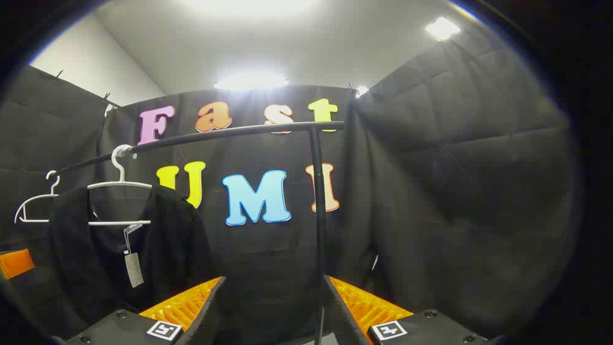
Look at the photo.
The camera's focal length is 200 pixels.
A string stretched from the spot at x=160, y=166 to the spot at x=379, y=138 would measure 127.5cm.
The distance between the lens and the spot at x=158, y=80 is 217.4cm.
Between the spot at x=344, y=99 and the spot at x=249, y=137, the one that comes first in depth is the spot at x=249, y=137.
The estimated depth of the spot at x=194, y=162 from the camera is 94.1cm.
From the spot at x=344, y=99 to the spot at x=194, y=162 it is 112.5cm.
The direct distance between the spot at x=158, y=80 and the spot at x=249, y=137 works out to 275.4cm.
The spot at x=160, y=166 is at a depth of 89.3cm.
